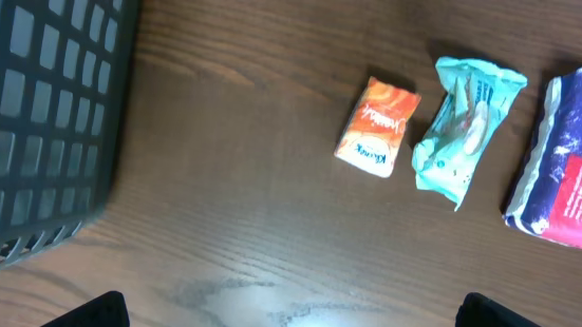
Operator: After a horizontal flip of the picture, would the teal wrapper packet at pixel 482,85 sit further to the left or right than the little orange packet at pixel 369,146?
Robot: left
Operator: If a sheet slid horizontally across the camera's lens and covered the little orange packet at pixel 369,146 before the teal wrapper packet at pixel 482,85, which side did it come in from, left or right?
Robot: left
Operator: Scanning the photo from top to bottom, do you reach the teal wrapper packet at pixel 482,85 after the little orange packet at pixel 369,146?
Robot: no
